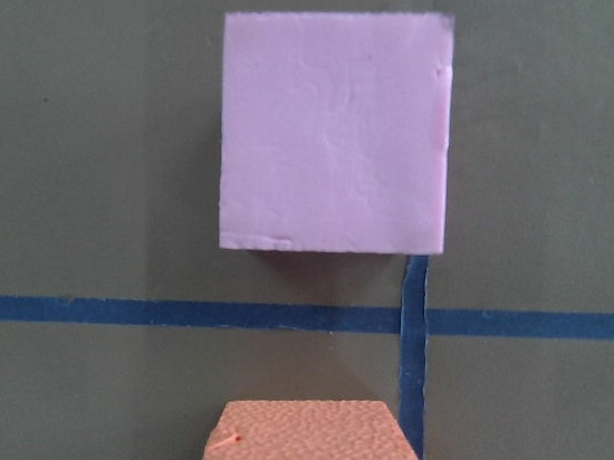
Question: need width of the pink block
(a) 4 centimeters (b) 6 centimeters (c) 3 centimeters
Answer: (b)

